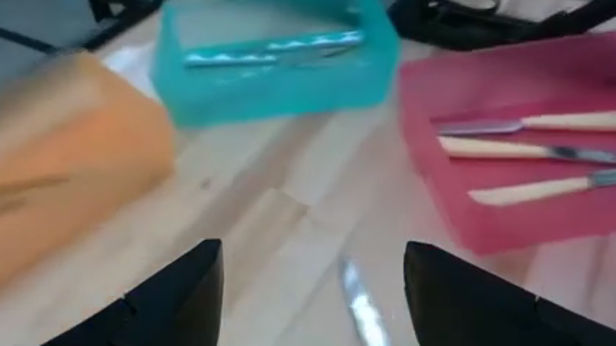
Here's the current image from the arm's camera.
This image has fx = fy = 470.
1. lateral offset of the utensil located at (366, 316) from the gripper fingers?
58 mm to the right
2. How far does the arm still need to advance before the fingertips are even with the utensil located at (366, 316)?
approx. 181 mm
